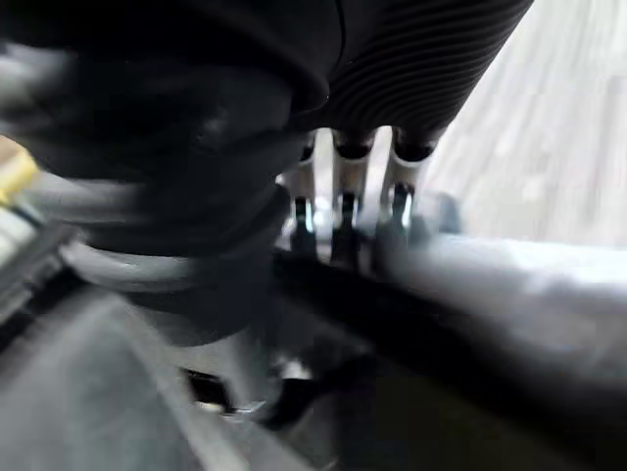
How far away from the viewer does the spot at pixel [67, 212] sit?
about 5.7 centimetres
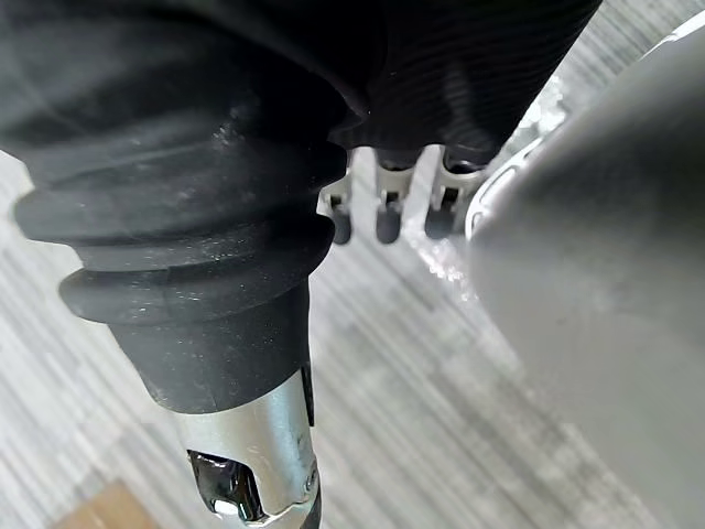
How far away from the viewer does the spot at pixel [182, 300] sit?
about 5.9 centimetres
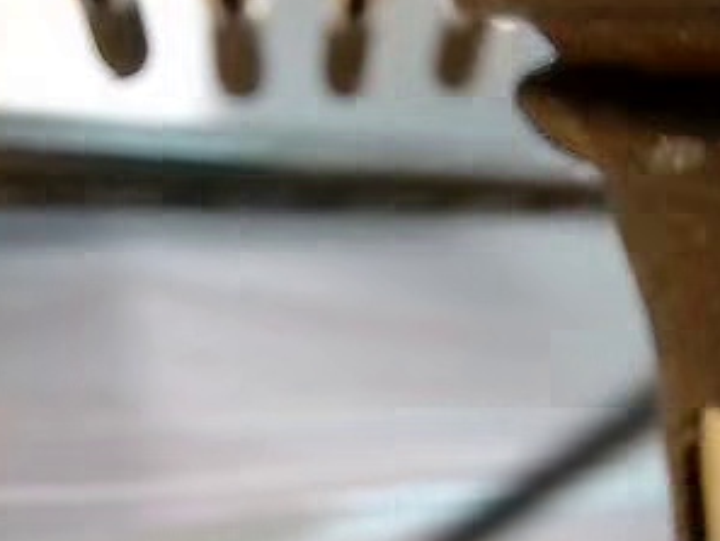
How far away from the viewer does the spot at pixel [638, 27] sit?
about 6.0 centimetres
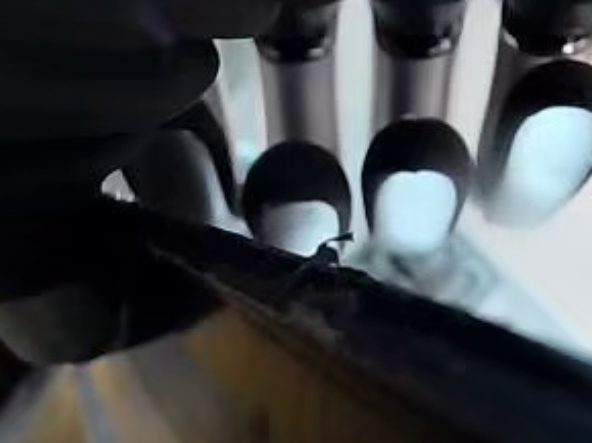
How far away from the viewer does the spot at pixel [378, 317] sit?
about 6.3 centimetres
